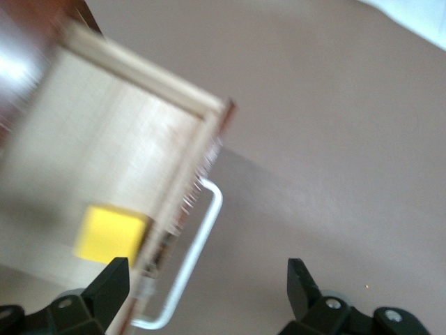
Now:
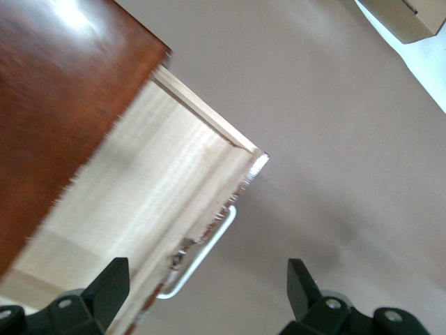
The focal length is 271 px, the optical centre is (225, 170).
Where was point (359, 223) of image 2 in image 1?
[397, 203]
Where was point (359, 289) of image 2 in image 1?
[428, 291]
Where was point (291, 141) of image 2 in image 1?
[285, 123]
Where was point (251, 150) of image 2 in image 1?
[218, 108]
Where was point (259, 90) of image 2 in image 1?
[234, 77]
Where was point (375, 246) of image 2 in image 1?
[428, 229]
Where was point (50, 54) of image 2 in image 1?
out of view
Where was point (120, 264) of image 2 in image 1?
on the gripper
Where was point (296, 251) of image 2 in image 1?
[328, 253]
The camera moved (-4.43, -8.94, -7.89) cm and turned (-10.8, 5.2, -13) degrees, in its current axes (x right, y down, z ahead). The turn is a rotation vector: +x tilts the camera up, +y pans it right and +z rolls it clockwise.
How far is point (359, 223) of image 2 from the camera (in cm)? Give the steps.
Match in image 1: (397, 203)
Lens distortion: small
With the camera's turn undone = (397, 203) rotated by (10.8, -5.2, 13) degrees = (357, 184)
Parallax in y = 184 - 223 = -39 px
Pixels from centre = 184 - 170 = 14 px
Depth = (focal length * move down - pixels from centre * move ahead) / parallax = (271 * (-8.94) - 14 * (-7.89)) / (-39) = (-2422.74 - (-110.46)) / (-39) = -2312.28 / (-39) = 59.3 cm
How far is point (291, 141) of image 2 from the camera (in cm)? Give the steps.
Match in image 1: (285, 123)
Lens distortion: small
With the camera's turn undone = (285, 123) rotated by (10.8, -5.2, 13) degrees = (277, 82)
Parallax in y = 82 - 141 = -59 px
Pixels from centre = 82 - 170 = -88 px
Depth = (focal length * move down - pixels from centre * move ahead) / parallax = (271 * (-8.94) - (-88) * (-7.89)) / (-59) = (-2422.74 - 694.32) / (-59) = -3117.06 / (-59) = 52.8 cm
